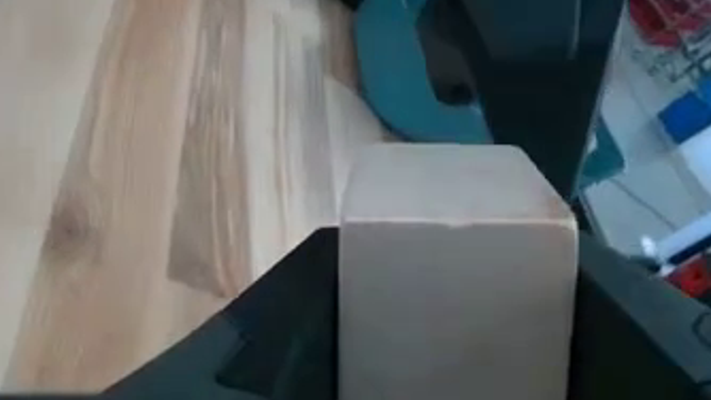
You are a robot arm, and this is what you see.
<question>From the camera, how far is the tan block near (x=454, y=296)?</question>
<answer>8.7 cm</answer>
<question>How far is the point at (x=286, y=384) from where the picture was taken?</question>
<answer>6.7 cm</answer>
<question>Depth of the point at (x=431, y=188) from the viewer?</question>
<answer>9.7 cm</answer>
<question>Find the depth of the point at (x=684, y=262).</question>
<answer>325.9 cm</answer>
